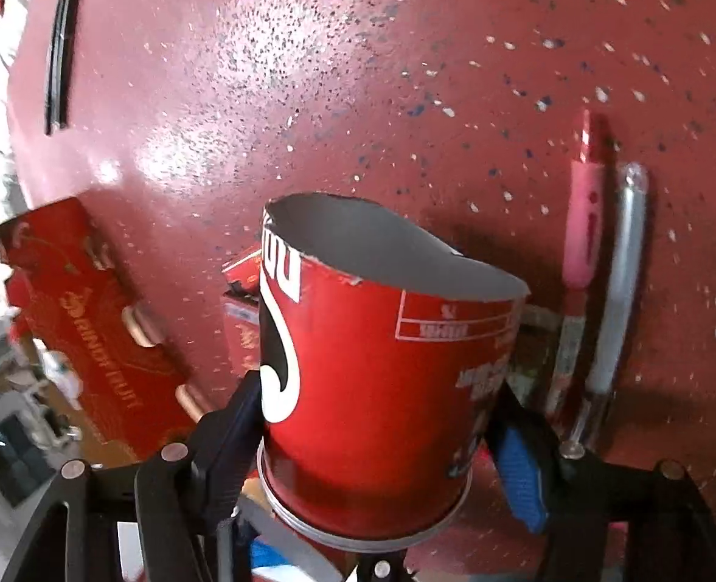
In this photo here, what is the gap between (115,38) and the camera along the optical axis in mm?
162

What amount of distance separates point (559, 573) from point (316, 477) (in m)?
0.06

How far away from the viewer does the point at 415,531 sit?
0.286ft

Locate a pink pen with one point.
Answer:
[582,219]

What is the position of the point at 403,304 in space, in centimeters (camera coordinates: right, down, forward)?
(0.8, 0.2, 6.4)

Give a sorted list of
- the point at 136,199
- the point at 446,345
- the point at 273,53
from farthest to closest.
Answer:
1. the point at 136,199
2. the point at 273,53
3. the point at 446,345

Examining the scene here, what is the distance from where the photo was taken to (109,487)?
0.07 meters

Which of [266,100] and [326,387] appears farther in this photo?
[266,100]

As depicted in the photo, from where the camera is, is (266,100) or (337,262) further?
(266,100)

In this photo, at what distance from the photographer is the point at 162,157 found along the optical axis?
182 mm

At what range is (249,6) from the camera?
0.14m

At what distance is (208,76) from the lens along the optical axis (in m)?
0.16

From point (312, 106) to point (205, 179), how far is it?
72 mm

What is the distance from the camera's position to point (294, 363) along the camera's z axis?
7.7 cm

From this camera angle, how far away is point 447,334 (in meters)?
0.07

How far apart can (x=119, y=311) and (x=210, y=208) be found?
119 mm

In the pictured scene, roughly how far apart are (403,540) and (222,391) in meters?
0.19

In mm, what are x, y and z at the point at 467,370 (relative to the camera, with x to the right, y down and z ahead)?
(22, 16, 71)
